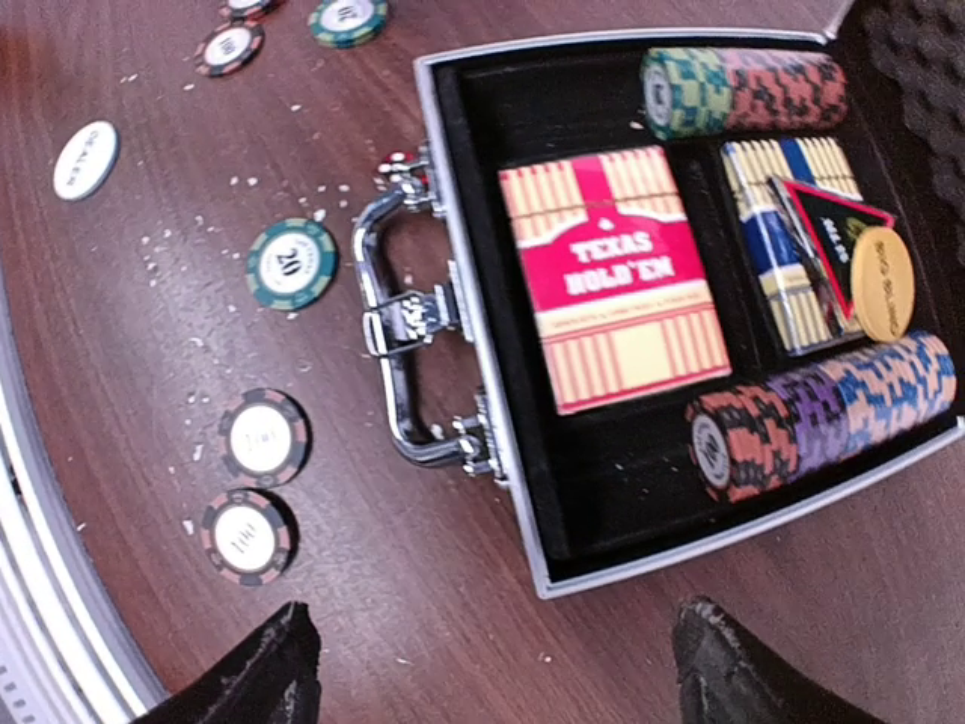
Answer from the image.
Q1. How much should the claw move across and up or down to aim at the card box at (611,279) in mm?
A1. 40 mm to the right and 42 mm up, then it's aligned.

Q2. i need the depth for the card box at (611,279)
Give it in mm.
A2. Around 174 mm.

